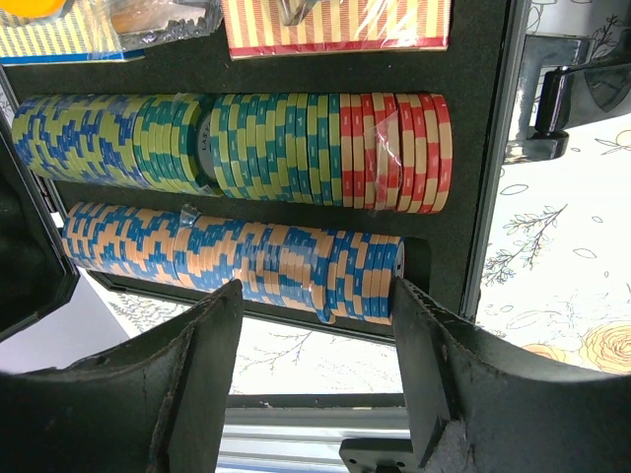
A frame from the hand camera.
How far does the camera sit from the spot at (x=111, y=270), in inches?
around 7 inches
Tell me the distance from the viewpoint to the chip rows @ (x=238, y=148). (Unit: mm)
around 128 millimetres
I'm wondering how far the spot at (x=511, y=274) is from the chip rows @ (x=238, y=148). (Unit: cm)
around 15 centimetres
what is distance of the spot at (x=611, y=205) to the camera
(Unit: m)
around 0.16 metres
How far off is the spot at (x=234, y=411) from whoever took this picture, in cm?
around 37 centimetres
